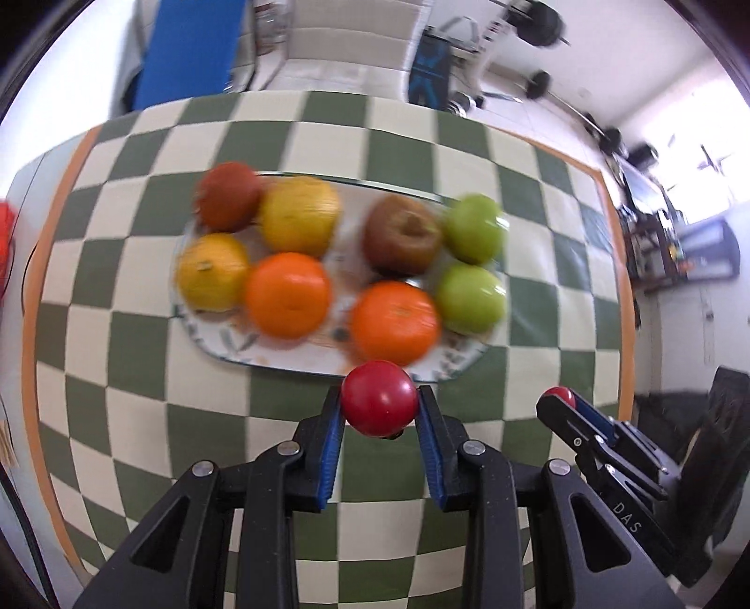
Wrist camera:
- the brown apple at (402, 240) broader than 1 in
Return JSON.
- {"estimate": true}
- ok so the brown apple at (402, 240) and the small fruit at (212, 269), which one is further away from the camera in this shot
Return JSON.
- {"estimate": "brown apple"}
